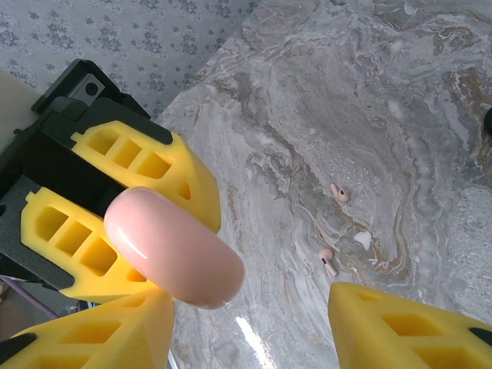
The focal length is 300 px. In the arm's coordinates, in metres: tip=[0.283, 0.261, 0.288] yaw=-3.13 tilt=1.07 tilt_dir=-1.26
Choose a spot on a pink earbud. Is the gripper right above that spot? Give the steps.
Pink earbud: pixel (325, 254)
Spot straight below the gripper: (250, 298)
Offset right in the image ≈ -0.039 m (measured parallel to the ground, though from here the point appears right of the landing spot)
Offset up in the image ≈ 0.093 m
Image right, in the arm's axes = (cos(yaw), sin(yaw)) = (cos(-3.13), sin(-3.13)) = (-1.000, -0.012)
Image up, in the arm's axes = (-sin(yaw), cos(yaw)) = (0.012, -1.000)
Move = offset right * image right + offset up * image up = -0.039 * (-1.000, -0.012) + 0.093 * (0.012, -1.000) = (0.040, -0.093) m
New position = tip + move = (0.283, 0.261) + (0.040, -0.093) = (0.323, 0.168) m
Length of the move = sqrt(0.040^2 + (-0.093)^2) = 0.101 m
Lined up (within 0.02 m)? 0.101 >= 0.02, so no
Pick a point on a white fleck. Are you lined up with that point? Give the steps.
White fleck: pixel (364, 237)
Spot straight below the gripper: (250, 298)
Offset right in the image ≈ 0.006 m
Offset up in the image ≈ 0.108 m
Image right, in the arm's axes = (cos(yaw), sin(yaw)) = (cos(-3.13), sin(-3.13)) = (-1.000, -0.012)
Image up, in the arm's axes = (-sin(yaw), cos(yaw)) = (0.012, -1.000)
Move = offset right * image right + offset up * image up = 0.006 * (-1.000, -0.012) + 0.108 * (0.012, -1.000) = (-0.005, -0.108) m
New position = tip + move = (0.283, 0.261) + (-0.005, -0.108) = (0.278, 0.153) m
Length of the move = sqrt((-0.005)^2 + (-0.108)^2) = 0.108 m
Lined up (within 0.02 m)? 0.108 >= 0.02, so no
